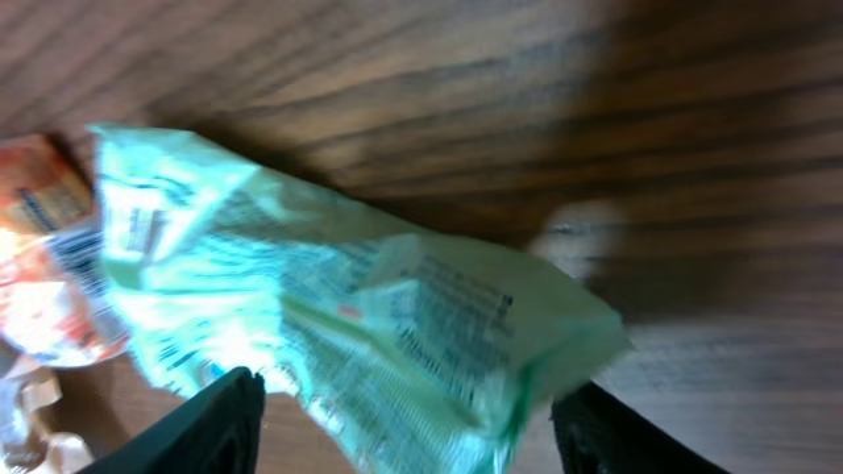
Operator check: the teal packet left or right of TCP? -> left
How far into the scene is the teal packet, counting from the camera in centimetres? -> approximately 10 cm
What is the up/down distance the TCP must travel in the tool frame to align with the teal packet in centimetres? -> up by 3 cm
